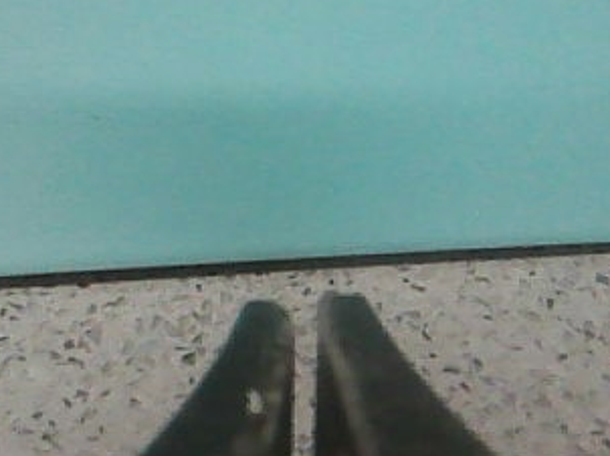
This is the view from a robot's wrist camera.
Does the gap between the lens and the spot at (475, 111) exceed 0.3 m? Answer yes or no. No.
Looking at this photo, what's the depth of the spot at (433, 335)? 18.4 cm.
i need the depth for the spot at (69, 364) 17.4 cm.
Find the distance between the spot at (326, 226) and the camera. 18.4 cm.
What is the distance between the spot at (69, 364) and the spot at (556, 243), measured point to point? 9.5 cm.
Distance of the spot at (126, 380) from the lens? 17.2 cm.
